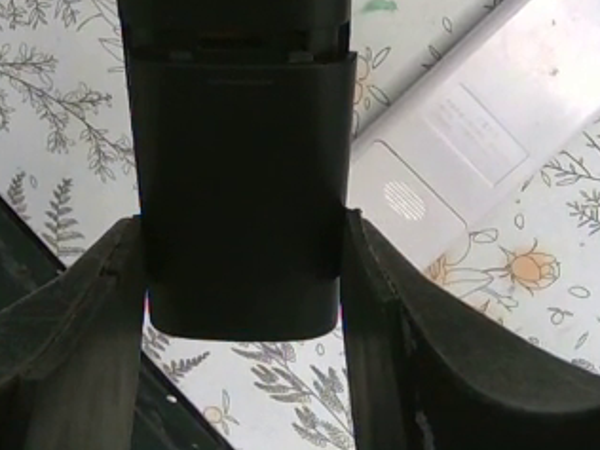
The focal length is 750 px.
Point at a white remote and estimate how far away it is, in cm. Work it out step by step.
Position in the image: (517, 103)
Edge pixels: (450, 51), (550, 158)
Apparent size = √((550 - 450)² + (158 - 51)²) = 146 px
Physical size ≈ 5.3 cm
Distance from the camera = focal length · physical size / apparent size = 750 · 5.3 / 146 = 27.2 cm
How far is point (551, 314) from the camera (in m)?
0.304
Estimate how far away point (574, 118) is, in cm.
26.5
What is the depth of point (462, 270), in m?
0.303
